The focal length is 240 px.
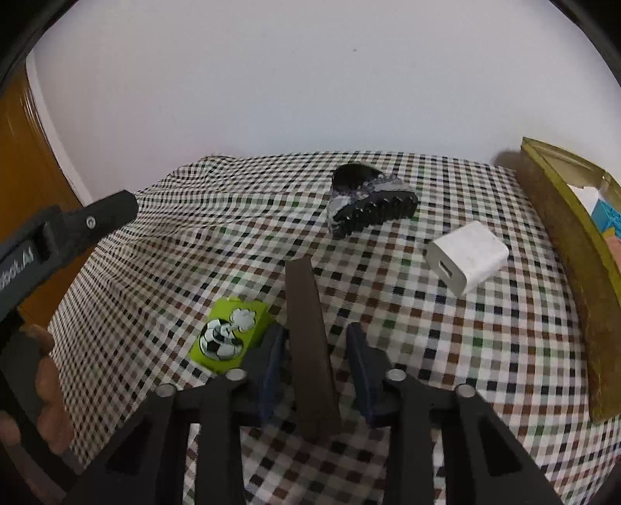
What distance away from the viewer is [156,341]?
5.68 inches

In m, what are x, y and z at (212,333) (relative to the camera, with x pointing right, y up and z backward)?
(-0.049, -0.033, -0.105)

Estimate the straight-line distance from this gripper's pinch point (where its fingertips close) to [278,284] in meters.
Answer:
0.043

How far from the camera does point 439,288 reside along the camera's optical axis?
0.421 ft

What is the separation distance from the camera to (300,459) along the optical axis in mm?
84

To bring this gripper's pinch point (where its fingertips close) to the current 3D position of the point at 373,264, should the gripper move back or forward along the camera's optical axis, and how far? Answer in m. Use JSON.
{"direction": "forward", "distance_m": 0.021}

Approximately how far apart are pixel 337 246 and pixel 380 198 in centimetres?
4.6

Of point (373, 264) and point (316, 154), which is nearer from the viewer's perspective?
point (373, 264)

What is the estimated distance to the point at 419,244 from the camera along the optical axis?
0.502 feet

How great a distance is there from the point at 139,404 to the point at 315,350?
13.7 cm

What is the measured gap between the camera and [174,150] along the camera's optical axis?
38.6 cm

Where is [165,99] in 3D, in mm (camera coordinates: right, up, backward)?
(-272, 306, -295)

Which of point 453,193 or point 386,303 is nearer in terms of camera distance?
point 386,303

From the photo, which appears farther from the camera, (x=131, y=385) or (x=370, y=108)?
(x=370, y=108)

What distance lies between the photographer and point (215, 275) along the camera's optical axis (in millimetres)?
174

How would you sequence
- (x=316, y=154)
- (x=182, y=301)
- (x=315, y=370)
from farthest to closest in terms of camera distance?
(x=316, y=154) → (x=182, y=301) → (x=315, y=370)

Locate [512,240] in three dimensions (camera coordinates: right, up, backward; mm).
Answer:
(155, 20, -136)

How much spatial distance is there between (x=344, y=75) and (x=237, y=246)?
0.772 ft

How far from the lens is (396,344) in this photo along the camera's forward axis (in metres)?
0.113

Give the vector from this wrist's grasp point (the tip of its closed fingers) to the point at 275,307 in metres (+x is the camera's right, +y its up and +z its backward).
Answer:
(-0.024, 0.011, -0.014)

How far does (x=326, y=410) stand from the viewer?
0.080m

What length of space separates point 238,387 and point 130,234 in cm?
33.0

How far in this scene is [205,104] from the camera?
0.294 metres

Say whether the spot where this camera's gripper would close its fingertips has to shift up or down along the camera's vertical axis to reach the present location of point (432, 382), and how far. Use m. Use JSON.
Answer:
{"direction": "down", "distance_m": 0.020}

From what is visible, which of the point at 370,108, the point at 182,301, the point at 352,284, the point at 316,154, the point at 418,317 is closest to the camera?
the point at 418,317

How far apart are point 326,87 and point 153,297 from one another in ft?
0.987

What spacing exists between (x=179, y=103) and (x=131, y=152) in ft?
0.841
